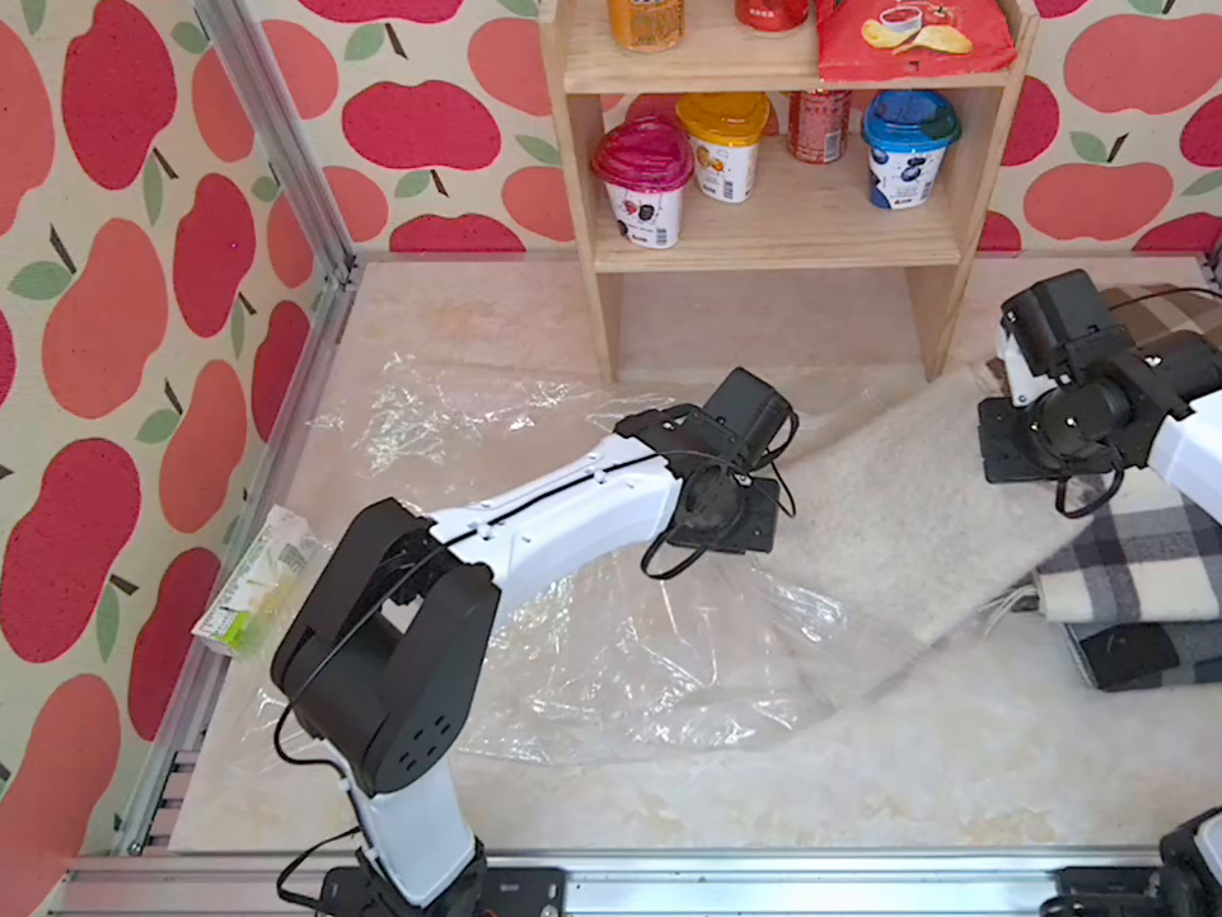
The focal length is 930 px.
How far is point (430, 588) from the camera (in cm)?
47.0
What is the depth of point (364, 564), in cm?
49.0
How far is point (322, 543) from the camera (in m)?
0.959
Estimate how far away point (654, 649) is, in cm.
87.3
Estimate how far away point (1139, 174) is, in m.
1.178
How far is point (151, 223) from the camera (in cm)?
88.1
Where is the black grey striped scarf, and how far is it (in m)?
(1115, 656), 0.850 m
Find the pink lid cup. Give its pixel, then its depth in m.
(642, 164), 0.876 m
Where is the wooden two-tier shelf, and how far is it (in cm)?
(803, 223), 98.2 cm
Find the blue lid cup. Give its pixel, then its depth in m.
(908, 135), 0.921 m
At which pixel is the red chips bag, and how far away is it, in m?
(879, 15), 0.765 m
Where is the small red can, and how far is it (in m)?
(819, 124), 0.980 m
